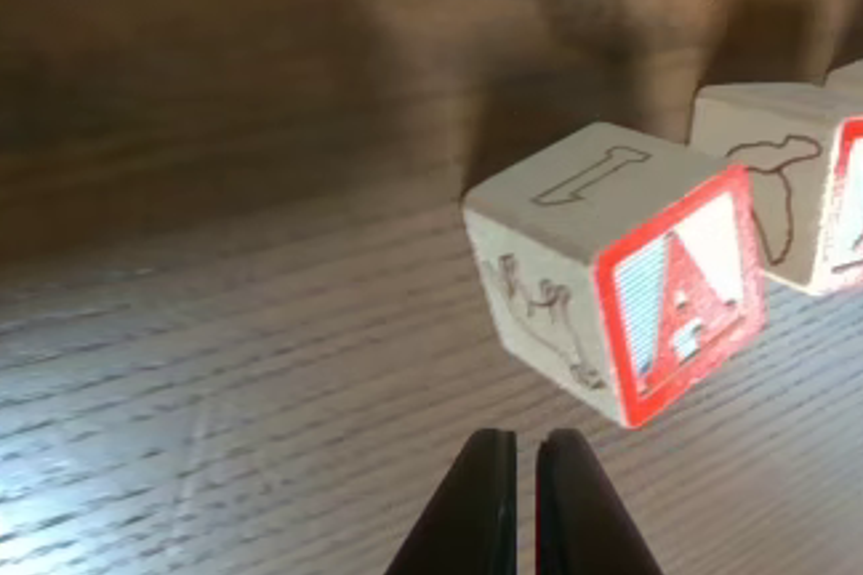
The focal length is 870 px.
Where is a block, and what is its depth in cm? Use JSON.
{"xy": [611, 230], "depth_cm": 11.1}
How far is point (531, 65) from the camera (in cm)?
13.2
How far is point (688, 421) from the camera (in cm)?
17.9
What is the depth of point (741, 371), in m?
0.186
